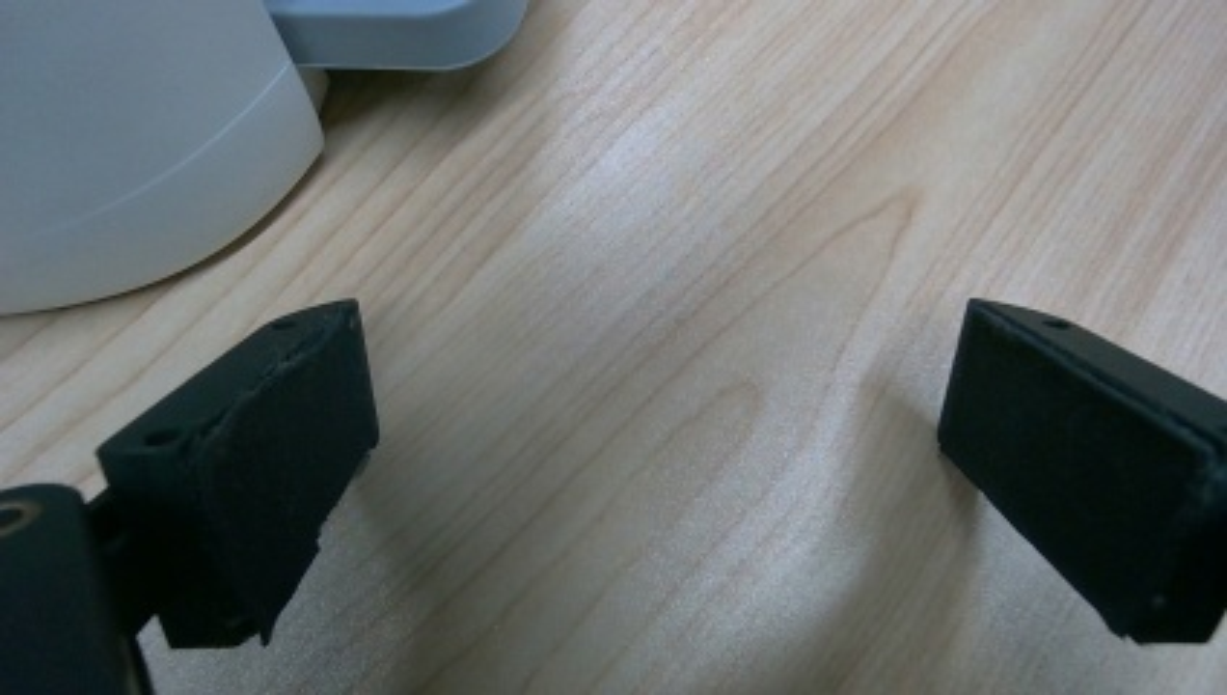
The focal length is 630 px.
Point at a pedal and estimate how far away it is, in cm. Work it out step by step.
Location: (392, 33)
Edges: (282, 36), (510, 36)
Span in the image = 510 - 282 = 228 px
True span ≈ 3.5 cm
Distance = focal length × true span / span in the image = 630 × 3.5 / 228 = 9.7 cm
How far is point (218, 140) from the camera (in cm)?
9.4
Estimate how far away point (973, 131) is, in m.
0.125
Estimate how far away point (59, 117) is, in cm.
7.9
